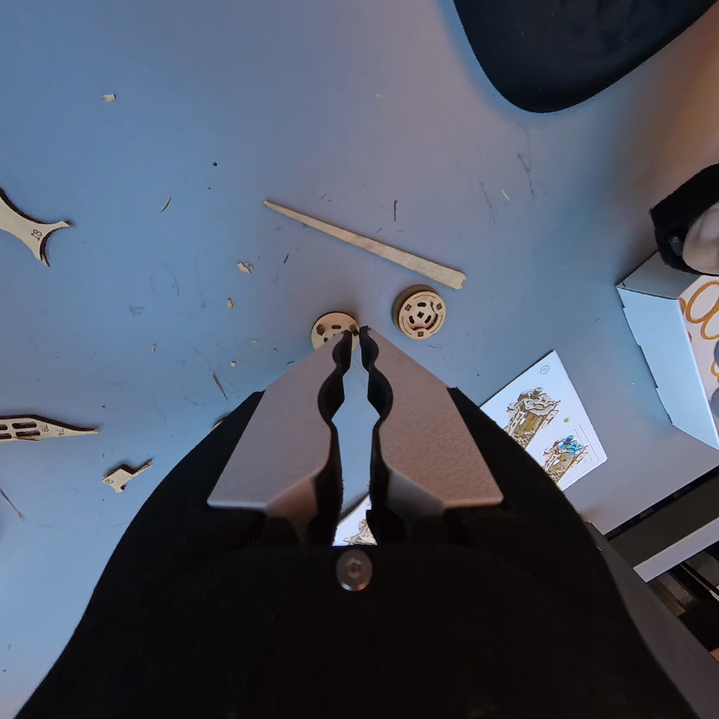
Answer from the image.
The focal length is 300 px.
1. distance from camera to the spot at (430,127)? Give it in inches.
5.1 inches, roughly.
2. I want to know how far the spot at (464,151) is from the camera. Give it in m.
0.136 metres, roughly.
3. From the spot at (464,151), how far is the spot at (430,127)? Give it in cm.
Roughly 1.9 centimetres in a straight line.
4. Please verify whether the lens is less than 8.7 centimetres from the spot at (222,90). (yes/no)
no
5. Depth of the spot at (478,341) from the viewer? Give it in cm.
About 18.2 centimetres from the camera.
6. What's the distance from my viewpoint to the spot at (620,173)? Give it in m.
Somewhere near 0.155 metres.
